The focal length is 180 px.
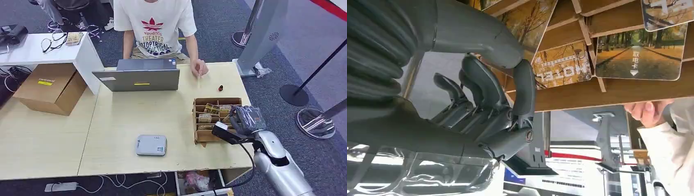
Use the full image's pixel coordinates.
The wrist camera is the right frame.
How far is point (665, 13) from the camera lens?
0.096 m

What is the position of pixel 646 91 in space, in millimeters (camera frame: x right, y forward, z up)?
(110, 153, 7)

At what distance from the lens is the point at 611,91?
16.9 centimetres

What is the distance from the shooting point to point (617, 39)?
0.440 feet

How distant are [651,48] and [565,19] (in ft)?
0.218

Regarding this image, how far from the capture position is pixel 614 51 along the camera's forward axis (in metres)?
0.136

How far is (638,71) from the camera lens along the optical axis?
0.132 meters

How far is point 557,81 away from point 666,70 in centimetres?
8.2

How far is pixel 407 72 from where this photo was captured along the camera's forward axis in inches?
41.32

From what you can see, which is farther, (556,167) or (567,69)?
(556,167)

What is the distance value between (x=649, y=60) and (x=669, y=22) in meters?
0.040

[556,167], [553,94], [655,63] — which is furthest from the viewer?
[556,167]

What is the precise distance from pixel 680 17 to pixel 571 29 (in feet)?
0.237

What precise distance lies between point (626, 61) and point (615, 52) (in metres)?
0.010

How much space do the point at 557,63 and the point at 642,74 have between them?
0.068m

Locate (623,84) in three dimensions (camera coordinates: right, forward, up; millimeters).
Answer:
(96, 165, 14)

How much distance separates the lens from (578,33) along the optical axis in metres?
0.145

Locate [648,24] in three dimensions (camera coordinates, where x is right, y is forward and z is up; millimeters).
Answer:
(72, 99, 42)

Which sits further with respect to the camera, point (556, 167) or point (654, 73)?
point (556, 167)

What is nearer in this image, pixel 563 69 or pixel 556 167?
pixel 563 69

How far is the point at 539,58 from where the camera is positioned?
0.571 ft

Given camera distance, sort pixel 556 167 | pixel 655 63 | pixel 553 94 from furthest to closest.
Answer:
pixel 556 167 → pixel 553 94 → pixel 655 63

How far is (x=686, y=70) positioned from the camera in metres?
0.143
